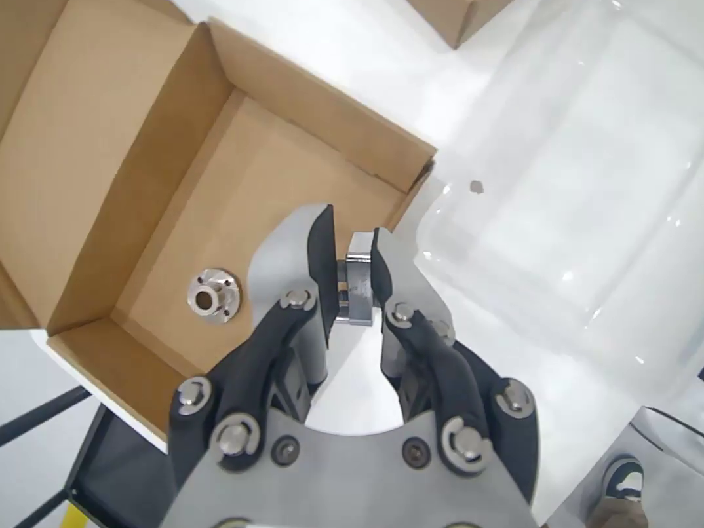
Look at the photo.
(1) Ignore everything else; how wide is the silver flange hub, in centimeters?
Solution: 5.5 cm
